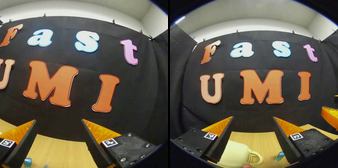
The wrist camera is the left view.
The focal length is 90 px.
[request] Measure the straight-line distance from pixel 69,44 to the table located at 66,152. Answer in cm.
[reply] ~89.1 cm
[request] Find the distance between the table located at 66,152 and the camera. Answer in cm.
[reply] Around 49.3 cm.
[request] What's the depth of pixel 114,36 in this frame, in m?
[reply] Estimated at 0.681 m.
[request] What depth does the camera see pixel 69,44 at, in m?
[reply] Around 0.626 m.
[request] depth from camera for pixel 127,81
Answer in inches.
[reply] Estimated at 25.9 in.
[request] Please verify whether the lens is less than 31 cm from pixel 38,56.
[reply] Nope
